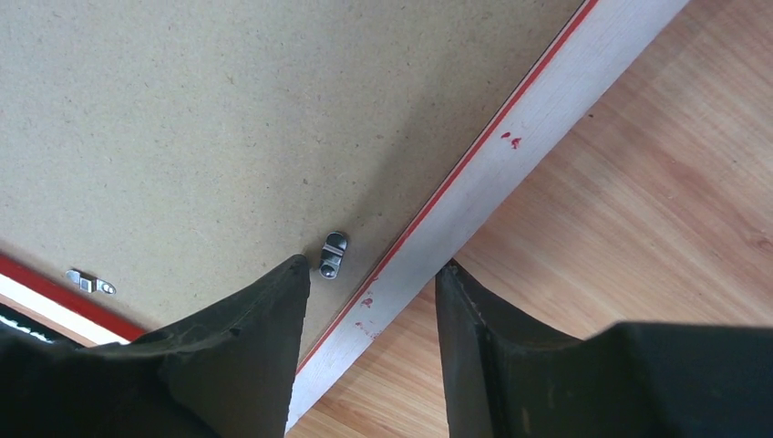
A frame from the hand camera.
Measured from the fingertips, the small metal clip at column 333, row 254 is 0.014 metres away.
